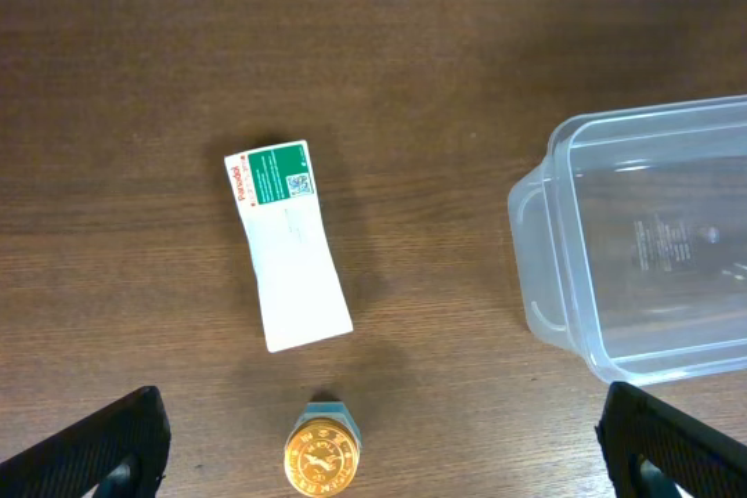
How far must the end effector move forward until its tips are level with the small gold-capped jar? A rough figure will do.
Roughly 4 inches ahead of the tips.
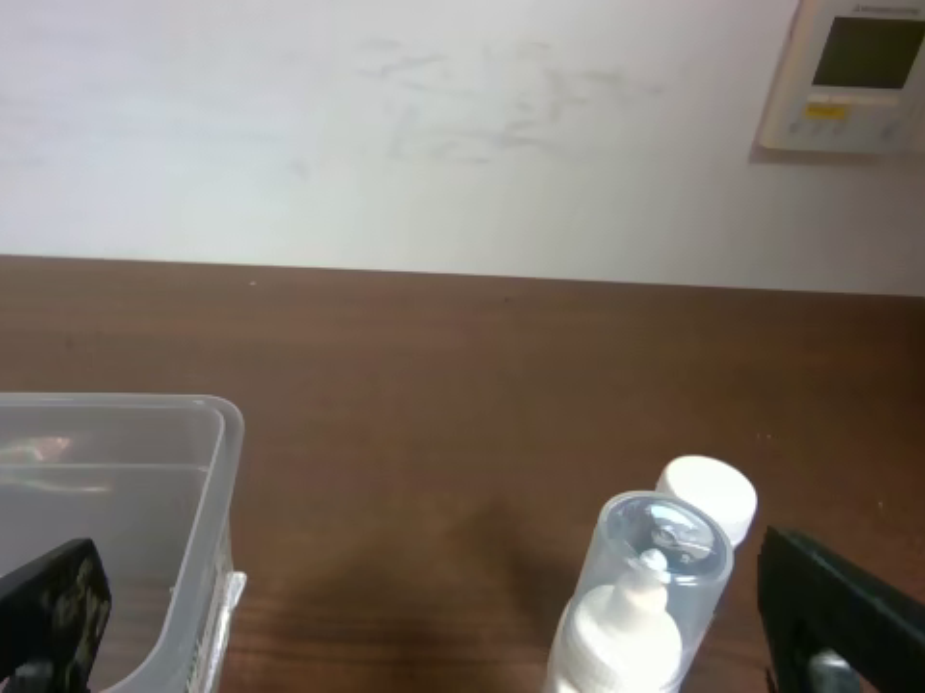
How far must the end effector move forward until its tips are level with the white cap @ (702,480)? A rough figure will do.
Roughly 4 inches ahead of the tips.
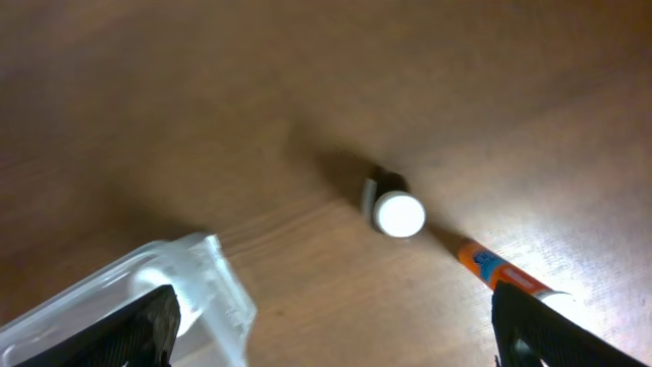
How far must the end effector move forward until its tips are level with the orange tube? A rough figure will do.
Roughly 6 inches ahead of the tips.
